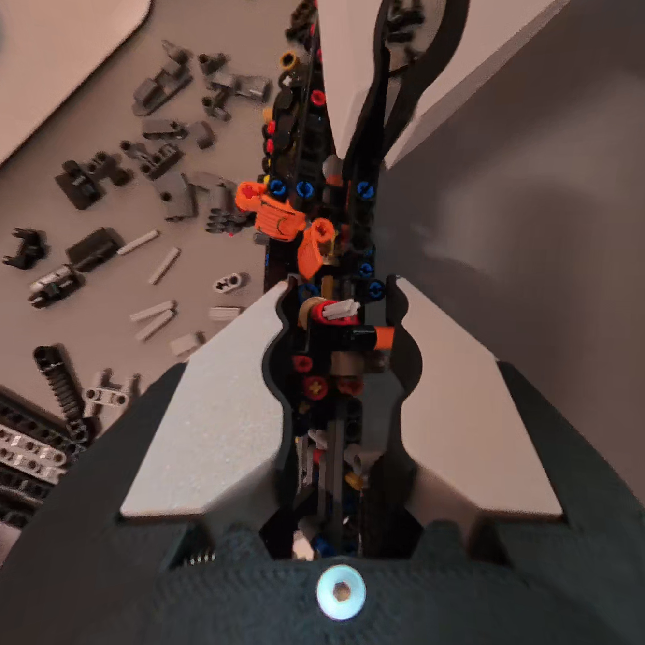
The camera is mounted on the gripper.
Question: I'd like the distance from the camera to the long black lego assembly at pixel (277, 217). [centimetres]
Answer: about 12.8 centimeters

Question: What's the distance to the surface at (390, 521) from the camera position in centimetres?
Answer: about 11.1 centimeters

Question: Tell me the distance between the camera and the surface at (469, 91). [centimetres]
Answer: about 10.0 centimeters

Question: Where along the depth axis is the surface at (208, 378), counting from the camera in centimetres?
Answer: about 9.0 centimeters

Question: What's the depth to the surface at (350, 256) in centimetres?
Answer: about 12.9 centimeters

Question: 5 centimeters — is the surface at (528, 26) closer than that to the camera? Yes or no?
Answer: no

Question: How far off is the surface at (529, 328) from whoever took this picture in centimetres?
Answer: about 21.6 centimeters

